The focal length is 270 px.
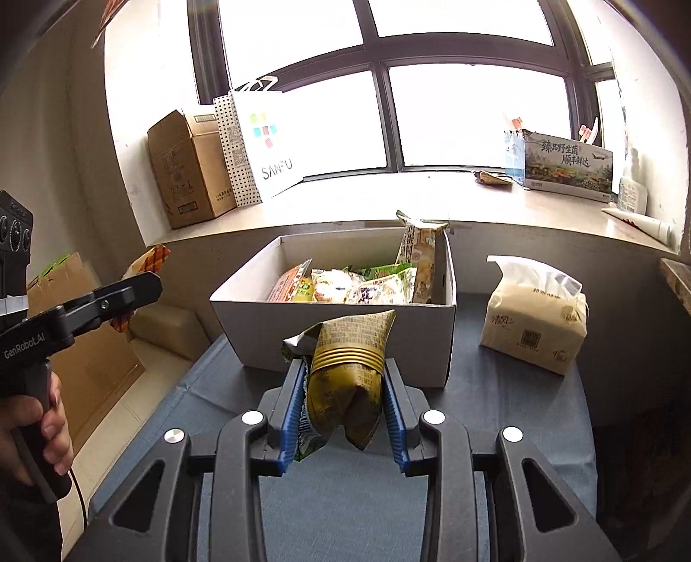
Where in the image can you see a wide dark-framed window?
(385, 82)

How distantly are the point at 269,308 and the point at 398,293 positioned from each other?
14.3 centimetres

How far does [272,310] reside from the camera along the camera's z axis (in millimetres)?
283

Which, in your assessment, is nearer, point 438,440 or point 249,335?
point 438,440

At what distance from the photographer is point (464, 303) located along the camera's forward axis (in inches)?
15.84

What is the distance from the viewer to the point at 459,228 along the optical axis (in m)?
0.375

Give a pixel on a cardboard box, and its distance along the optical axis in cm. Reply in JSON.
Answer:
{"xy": [189, 168], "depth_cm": 65.0}

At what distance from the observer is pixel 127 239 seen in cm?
75.3

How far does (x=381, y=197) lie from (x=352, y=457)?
1.653 ft

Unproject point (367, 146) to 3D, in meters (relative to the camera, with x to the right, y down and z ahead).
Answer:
(0.099, -0.569, 0.869)

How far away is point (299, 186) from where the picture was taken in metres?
0.889

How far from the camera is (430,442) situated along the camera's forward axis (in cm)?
7.0

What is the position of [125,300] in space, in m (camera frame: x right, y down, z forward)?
(-0.122, 0.001, 0.114)

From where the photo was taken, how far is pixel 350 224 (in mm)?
442

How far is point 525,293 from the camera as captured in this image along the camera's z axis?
0.264 m

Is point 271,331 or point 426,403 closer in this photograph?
point 426,403

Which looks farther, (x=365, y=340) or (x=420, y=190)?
(x=420, y=190)

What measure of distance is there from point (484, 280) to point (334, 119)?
2.704 feet

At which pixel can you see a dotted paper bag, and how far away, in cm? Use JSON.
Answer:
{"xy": [255, 142], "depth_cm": 71.5}

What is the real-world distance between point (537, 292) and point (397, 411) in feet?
0.936
